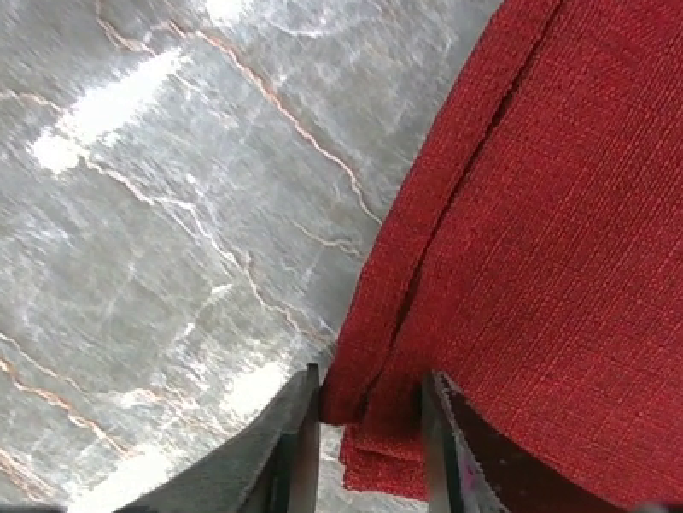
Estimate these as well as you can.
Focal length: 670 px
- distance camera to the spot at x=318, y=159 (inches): 5.6
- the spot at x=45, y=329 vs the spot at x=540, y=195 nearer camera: spot at x=540, y=195
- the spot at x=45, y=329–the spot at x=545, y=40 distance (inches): 5.0
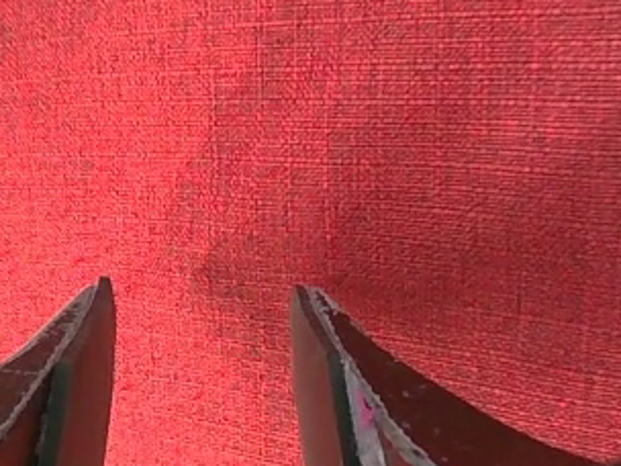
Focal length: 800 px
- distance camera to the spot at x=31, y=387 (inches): 3.7
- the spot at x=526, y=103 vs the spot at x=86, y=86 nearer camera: spot at x=526, y=103
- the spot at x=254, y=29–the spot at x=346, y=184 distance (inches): 1.4
